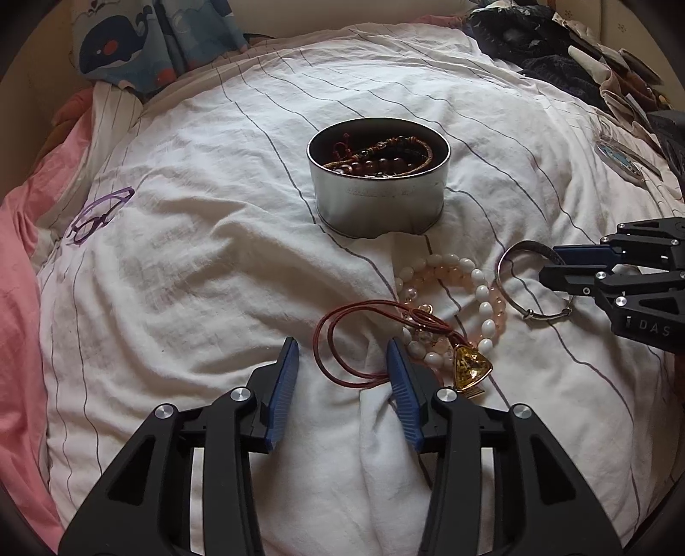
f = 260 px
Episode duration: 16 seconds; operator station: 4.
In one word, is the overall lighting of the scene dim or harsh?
Dim
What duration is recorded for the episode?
The recorded episode duration is 16 seconds.
In this image, is the round metal tin at column 376, row 209 over 30 cm away from the camera? (yes/no)
no
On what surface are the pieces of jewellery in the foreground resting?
A rumpled striped bed sheet
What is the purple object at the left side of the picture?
It is a pair of eyeglasses.
